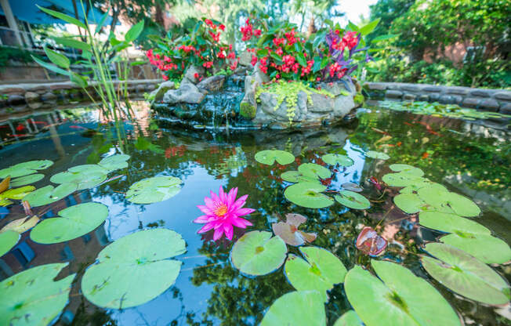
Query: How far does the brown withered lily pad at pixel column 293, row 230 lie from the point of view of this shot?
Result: approximately 22.4 in
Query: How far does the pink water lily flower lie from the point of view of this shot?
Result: approximately 22.4 in
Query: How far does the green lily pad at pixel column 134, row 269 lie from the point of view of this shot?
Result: approximately 18.7 in
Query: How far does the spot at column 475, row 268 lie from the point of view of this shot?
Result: approximately 18.7 in
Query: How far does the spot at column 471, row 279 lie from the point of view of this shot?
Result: approximately 18.2 in
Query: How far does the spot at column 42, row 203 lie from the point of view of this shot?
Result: approximately 24.8 in
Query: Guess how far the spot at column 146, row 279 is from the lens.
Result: approximately 18.2 in
